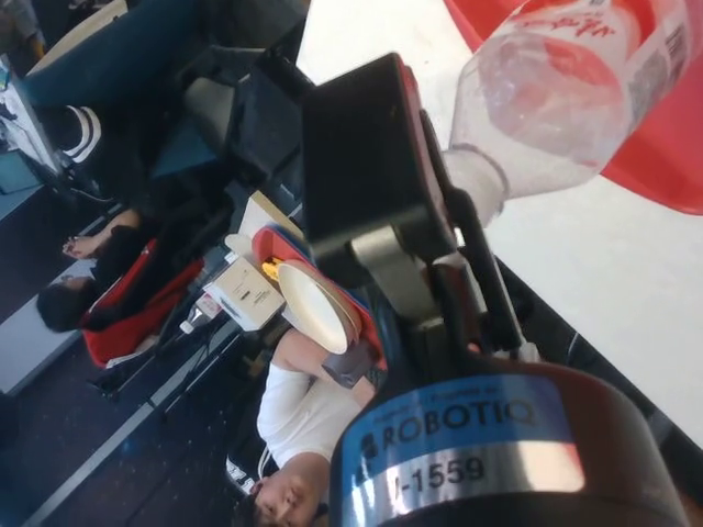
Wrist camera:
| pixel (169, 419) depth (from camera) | 183.4 in |
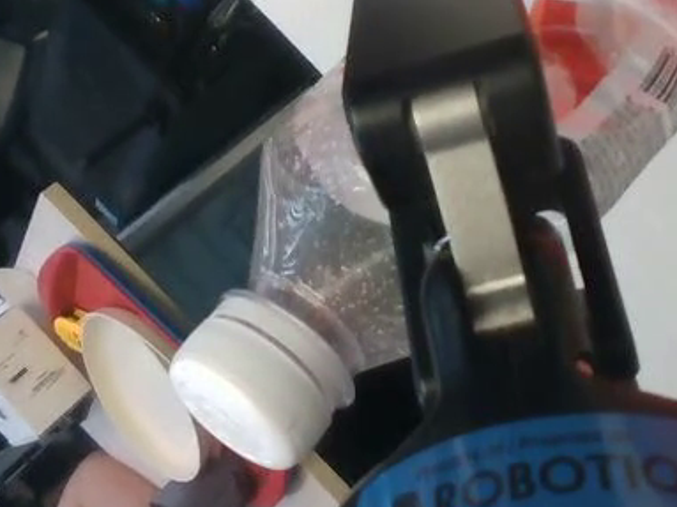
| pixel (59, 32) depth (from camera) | 58.5 in |
